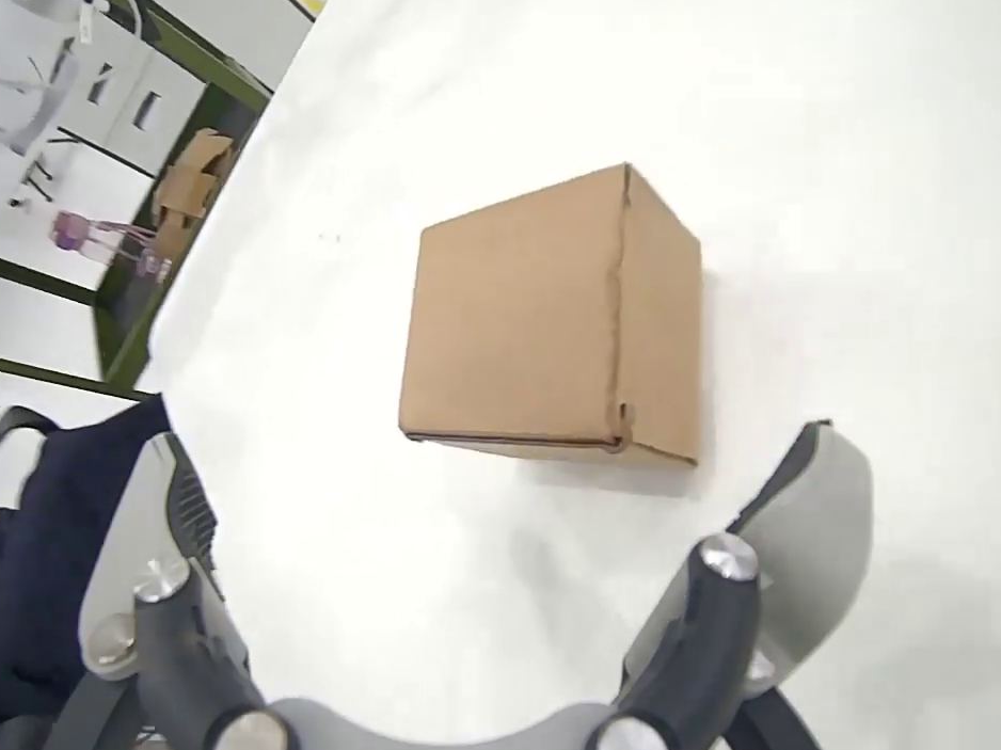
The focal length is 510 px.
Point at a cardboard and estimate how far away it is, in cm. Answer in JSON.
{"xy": [557, 305], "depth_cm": 14.7}
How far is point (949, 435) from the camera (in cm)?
14.3
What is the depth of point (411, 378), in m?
0.180
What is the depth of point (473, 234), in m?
0.173
